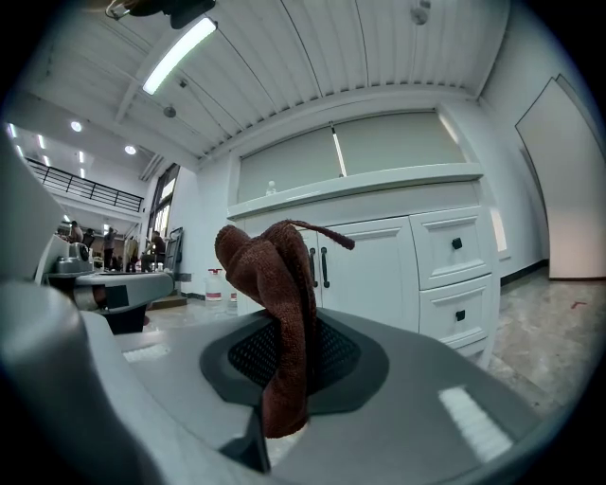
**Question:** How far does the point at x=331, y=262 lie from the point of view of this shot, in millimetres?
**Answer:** 440 millimetres

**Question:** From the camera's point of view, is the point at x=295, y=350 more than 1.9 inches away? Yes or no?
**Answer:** yes

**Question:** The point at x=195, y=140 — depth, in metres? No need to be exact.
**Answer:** 2.15 metres

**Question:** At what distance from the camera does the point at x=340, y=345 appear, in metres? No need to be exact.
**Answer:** 0.06 metres

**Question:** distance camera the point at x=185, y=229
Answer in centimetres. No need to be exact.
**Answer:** 256 centimetres

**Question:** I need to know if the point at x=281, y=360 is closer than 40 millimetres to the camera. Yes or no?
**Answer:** no

